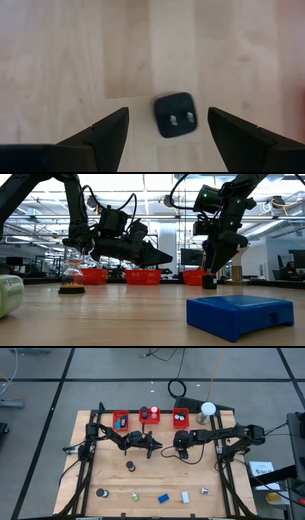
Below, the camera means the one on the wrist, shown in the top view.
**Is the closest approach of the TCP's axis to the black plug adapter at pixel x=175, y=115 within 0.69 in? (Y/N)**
Y.

